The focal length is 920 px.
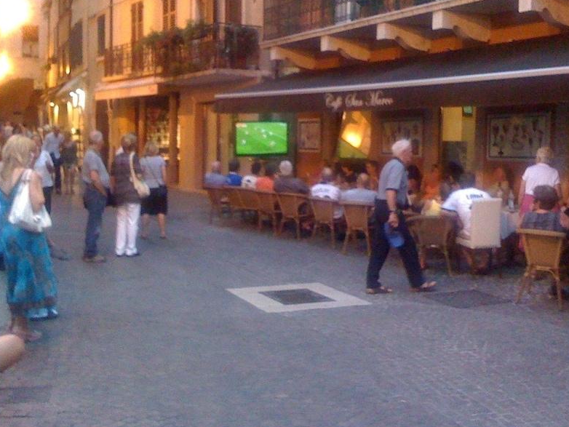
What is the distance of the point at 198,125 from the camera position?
2567 cm

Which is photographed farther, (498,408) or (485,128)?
(485,128)

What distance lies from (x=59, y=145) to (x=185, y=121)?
14.9ft

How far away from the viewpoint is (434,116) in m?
16.3

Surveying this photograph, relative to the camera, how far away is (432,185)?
14.2 m

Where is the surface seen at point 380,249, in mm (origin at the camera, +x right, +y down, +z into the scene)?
(1024, 379, 9806)

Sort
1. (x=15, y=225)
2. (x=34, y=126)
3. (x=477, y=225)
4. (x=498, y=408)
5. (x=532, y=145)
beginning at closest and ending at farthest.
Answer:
(x=498, y=408) < (x=15, y=225) < (x=477, y=225) < (x=532, y=145) < (x=34, y=126)

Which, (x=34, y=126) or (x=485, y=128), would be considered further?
(x=34, y=126)

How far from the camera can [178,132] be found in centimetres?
2745

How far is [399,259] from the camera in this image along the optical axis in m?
12.4

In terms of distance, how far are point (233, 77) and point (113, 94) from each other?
7.14m

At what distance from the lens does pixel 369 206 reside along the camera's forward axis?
12.4m

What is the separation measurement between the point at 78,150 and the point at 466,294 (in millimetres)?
25494

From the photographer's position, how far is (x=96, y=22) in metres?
32.8

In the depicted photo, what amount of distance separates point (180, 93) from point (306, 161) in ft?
24.0

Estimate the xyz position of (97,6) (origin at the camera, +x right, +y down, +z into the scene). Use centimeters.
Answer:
(-662, -730, 3271)

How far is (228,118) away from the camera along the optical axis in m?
24.0

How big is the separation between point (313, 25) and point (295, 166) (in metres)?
3.77

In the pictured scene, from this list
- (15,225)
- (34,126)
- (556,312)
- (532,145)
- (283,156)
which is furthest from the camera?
(34,126)

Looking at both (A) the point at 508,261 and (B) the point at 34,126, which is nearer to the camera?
(A) the point at 508,261

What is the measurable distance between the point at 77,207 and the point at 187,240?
6.36 m

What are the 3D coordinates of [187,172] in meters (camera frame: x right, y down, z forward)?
(-2.76, -1.18, 26.39)

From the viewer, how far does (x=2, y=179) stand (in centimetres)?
768
